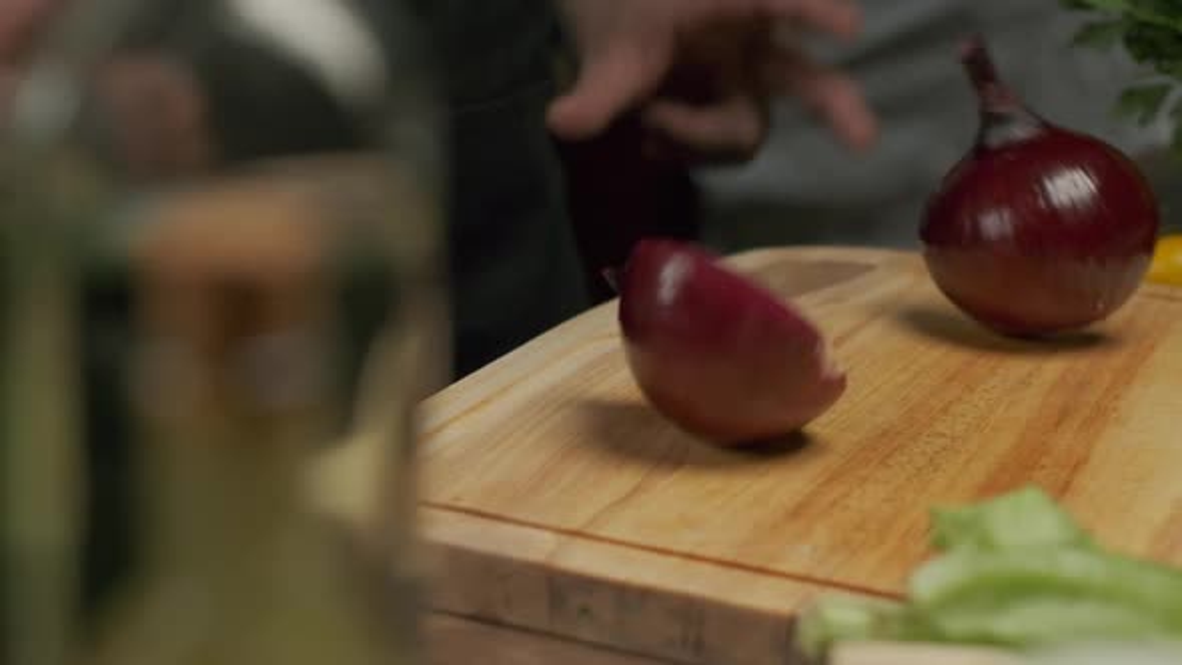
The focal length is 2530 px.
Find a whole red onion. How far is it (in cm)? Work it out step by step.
Location: (1036, 219)
Edges: (962, 53), (1084, 325)
Size in the image = sqrt((1084 - 962)**2 + (325 - 53)**2) = 298 px
True size ~ 9.3 cm
Distance = focal length * true size / size in the image = 2530 * 9.3 / 298 = 79.0 cm
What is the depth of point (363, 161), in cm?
45.0
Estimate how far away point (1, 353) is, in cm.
44.2
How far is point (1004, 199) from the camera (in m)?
0.78
